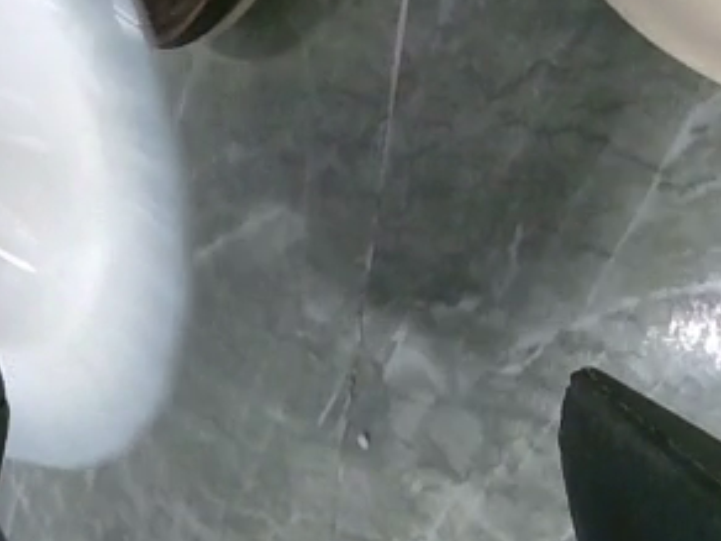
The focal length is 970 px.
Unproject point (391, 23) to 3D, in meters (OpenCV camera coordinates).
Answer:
(0.008, -0.067, 0.264)

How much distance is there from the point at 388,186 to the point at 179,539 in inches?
8.23

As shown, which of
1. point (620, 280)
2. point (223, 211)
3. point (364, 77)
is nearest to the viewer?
point (620, 280)

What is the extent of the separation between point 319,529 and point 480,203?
0.435 ft

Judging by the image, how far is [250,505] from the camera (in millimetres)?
353

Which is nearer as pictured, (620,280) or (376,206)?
(620,280)

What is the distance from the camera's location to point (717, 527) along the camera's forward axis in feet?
0.298

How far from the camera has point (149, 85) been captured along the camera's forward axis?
0.521ft

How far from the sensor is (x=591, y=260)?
21.7 cm

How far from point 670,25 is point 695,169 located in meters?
0.030

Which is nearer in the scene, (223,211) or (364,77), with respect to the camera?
(364,77)

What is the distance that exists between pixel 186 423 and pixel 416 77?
0.635ft

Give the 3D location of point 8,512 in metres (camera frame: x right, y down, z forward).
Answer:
(-0.228, 0.156, 0.615)

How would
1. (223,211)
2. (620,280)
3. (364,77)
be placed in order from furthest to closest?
(223,211), (364,77), (620,280)

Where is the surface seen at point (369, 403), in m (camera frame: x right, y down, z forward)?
(0.002, 0.039, 0.288)

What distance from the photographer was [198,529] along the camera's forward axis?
391 millimetres

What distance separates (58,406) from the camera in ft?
0.733

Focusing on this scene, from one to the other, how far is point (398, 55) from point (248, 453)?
0.161 meters

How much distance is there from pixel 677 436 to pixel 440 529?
16.6 cm

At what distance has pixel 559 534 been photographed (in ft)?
0.764

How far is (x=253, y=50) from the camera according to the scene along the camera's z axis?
0.321m

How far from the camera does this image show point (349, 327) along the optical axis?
11.53 inches
